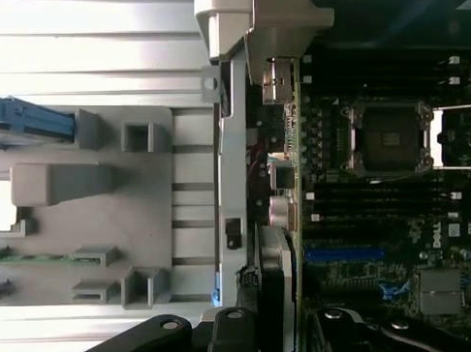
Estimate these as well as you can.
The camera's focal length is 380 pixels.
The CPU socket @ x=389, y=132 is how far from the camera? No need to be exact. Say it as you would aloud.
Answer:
three hundred ninety millimetres
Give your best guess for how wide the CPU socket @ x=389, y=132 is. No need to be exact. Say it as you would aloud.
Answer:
eighty-two millimetres
